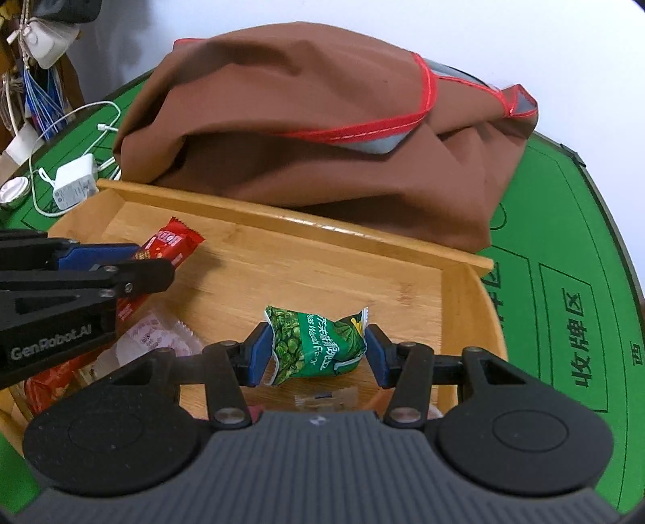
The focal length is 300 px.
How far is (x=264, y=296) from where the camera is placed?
0.21m

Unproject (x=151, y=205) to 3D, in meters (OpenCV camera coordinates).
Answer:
(-0.156, -0.048, 0.250)

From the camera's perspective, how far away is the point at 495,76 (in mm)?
456

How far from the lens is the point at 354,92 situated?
204 millimetres

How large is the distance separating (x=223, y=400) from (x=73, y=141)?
0.52m

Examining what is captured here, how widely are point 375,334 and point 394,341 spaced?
0.259 ft

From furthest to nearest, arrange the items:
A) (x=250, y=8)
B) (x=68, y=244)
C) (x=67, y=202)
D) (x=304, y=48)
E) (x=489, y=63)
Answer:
(x=250, y=8) > (x=489, y=63) > (x=67, y=202) > (x=304, y=48) > (x=68, y=244)

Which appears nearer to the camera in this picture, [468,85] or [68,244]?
[68,244]

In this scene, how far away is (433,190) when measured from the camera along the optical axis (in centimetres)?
19.5

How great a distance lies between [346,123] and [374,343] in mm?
138

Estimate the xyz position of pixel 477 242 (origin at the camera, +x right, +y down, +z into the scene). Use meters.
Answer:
(0.127, -0.011, 0.215)

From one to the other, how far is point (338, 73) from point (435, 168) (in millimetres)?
108

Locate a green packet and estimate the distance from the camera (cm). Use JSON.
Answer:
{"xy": [317, 346], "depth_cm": 13.4}

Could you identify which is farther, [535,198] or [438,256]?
[535,198]

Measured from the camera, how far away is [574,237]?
30.0cm

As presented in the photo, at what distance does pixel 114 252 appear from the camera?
0.15m

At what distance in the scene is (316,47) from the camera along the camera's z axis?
0.20 metres

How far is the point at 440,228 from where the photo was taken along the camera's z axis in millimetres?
215
